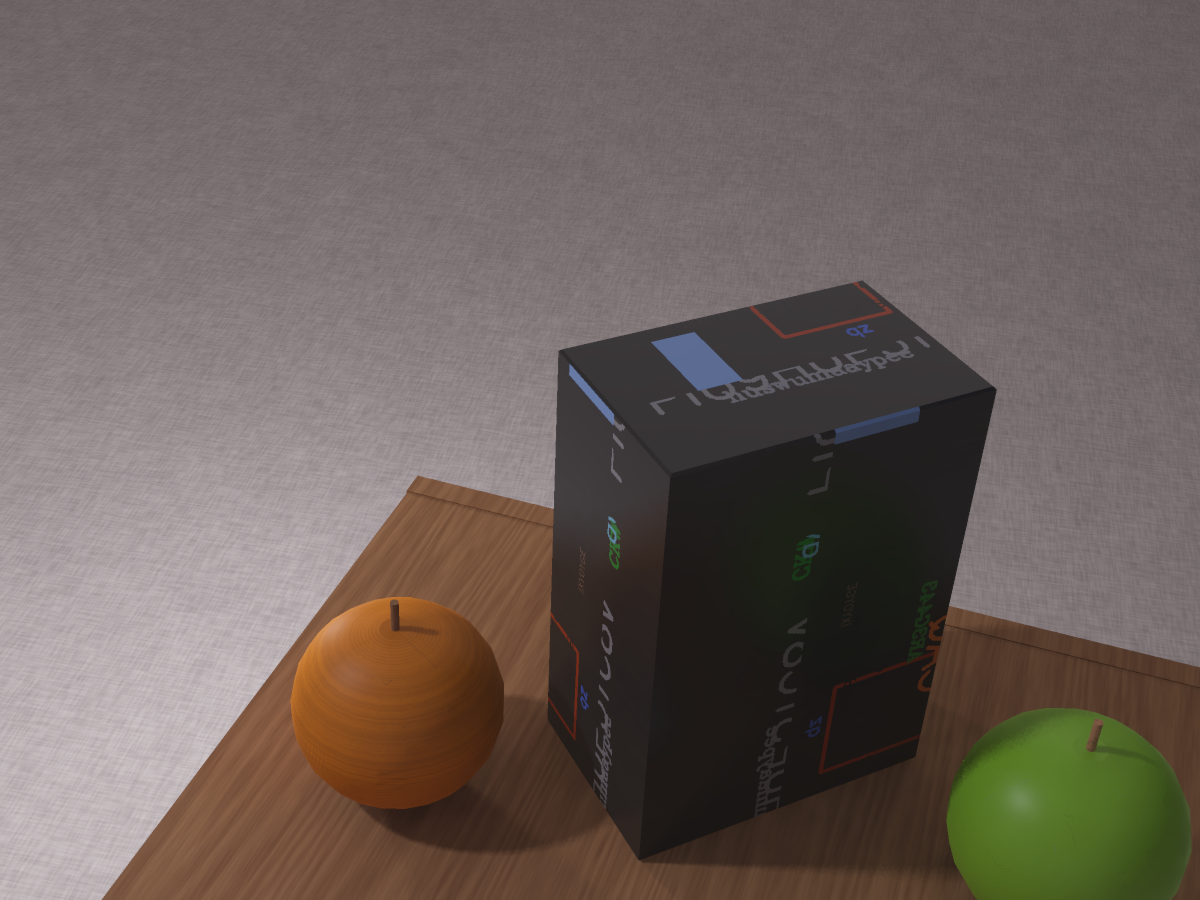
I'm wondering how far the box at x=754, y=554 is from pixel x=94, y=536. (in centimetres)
107.8 centimetres
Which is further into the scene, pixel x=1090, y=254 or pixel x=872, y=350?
Pixel x=1090, y=254
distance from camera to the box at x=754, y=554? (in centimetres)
42.1 centimetres
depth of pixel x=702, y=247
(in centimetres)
186.0 centimetres
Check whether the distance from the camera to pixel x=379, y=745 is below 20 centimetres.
No
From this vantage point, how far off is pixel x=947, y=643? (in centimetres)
55.8 centimetres
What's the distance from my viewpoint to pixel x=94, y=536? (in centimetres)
138.5 centimetres
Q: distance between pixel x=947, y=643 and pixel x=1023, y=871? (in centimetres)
14.0 centimetres
